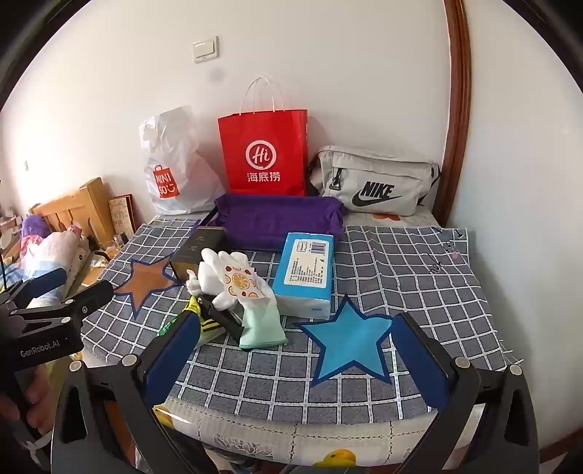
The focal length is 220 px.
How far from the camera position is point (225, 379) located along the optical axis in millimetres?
268

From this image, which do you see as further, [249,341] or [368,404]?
[249,341]

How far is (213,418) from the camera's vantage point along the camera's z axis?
21.8 centimetres

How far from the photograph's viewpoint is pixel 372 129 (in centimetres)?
60.4

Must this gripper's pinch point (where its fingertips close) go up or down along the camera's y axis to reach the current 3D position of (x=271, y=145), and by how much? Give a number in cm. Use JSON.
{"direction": "up", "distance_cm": 31.0}

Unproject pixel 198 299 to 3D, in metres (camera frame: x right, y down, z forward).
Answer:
(-0.154, 0.081, 0.323)

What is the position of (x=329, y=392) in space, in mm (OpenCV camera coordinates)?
(43, 188, 248)

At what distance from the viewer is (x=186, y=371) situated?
27.0 cm

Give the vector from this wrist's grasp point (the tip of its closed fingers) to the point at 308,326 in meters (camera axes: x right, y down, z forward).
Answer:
(0.017, 0.086, 0.207)

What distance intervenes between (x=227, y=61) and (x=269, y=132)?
312mm

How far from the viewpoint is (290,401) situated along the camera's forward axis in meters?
0.241

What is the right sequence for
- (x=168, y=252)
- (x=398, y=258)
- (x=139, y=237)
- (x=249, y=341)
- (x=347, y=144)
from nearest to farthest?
(x=249, y=341)
(x=398, y=258)
(x=168, y=252)
(x=139, y=237)
(x=347, y=144)

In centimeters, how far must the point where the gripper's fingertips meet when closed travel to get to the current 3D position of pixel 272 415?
20.0

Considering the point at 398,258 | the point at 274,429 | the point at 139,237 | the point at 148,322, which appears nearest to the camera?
the point at 274,429

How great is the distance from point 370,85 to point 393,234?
45.4 cm

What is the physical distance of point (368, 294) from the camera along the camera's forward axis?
381 mm

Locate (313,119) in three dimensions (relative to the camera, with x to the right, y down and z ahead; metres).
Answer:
(0.054, -0.393, 0.605)

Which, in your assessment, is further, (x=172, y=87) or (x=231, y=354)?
(x=172, y=87)

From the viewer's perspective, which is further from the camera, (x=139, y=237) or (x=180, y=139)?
(x=139, y=237)

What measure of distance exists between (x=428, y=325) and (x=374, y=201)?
0.372 meters

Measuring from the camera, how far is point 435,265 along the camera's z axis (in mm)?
433

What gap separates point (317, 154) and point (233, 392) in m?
0.601

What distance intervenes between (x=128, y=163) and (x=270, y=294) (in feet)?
2.926

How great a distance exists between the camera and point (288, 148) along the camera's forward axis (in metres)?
0.552

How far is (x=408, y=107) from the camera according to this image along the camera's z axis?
54.2 cm

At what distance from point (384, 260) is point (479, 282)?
0.361 metres

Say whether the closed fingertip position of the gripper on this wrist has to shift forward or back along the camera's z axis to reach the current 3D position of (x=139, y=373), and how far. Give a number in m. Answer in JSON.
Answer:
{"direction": "back", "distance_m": 0.074}
